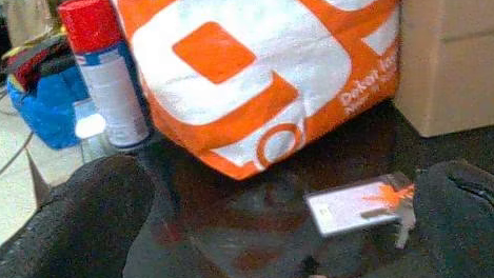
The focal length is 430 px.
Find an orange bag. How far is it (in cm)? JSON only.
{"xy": [256, 1], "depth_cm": 37.3}
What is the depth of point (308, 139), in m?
0.467
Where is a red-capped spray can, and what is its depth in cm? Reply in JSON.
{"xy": [106, 64], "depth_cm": 47.5}
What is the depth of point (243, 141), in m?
0.434
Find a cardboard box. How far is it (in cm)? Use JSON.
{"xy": [490, 27], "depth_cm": 40.2}
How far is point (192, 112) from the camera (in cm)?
41.5
